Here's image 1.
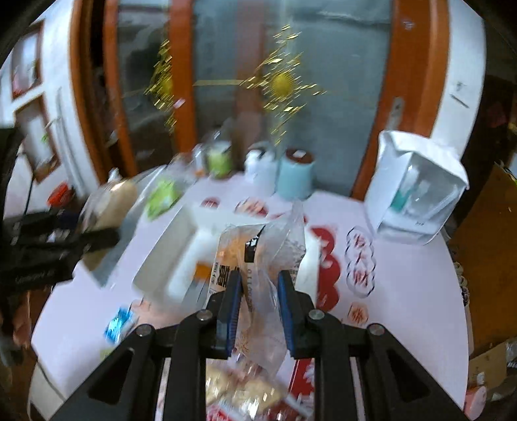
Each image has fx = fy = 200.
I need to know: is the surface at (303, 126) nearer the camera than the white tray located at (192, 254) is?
No.
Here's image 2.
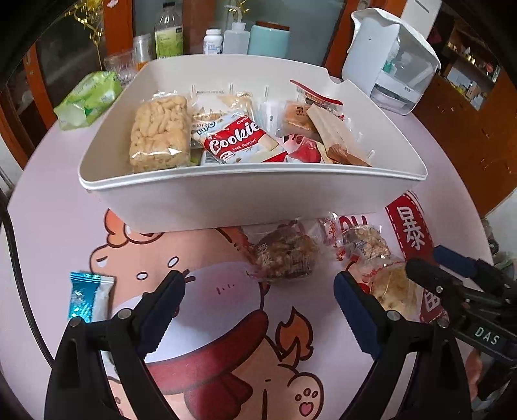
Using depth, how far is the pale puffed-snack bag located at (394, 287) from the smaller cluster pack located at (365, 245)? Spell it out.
Five centimetres.
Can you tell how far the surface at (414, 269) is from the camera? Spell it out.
Eleven centimetres.
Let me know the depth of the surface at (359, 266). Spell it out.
Eighteen centimetres.
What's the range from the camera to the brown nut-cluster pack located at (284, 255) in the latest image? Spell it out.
Fifteen centimetres.
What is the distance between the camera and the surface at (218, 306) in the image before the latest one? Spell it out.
Eight centimetres.
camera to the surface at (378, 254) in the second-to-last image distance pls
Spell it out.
Forty-six centimetres.
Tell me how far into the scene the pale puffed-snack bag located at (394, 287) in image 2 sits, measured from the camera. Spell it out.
Fifteen centimetres.
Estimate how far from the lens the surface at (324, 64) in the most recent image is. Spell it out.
Forty-seven centimetres.
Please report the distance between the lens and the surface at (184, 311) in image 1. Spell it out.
Thirty-two centimetres.
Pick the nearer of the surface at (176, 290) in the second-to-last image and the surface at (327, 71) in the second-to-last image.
The surface at (176, 290) in the second-to-last image.
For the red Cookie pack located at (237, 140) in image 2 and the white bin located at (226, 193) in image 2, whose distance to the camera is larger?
The red Cookie pack.
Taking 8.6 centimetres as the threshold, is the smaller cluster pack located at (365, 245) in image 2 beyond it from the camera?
Yes.
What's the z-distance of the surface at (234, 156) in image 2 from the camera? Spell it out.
Seventeen centimetres.
